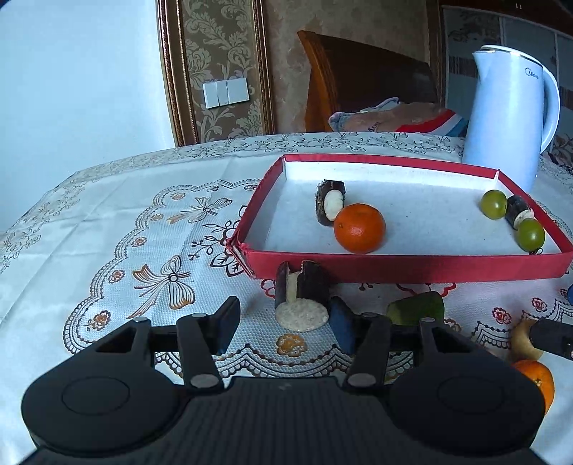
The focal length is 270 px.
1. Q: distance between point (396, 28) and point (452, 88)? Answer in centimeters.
177.6 cm
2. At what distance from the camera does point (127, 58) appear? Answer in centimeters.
56.6 cm
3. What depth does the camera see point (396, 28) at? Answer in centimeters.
141.7 cm
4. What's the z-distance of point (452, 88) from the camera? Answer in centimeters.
254.7 cm
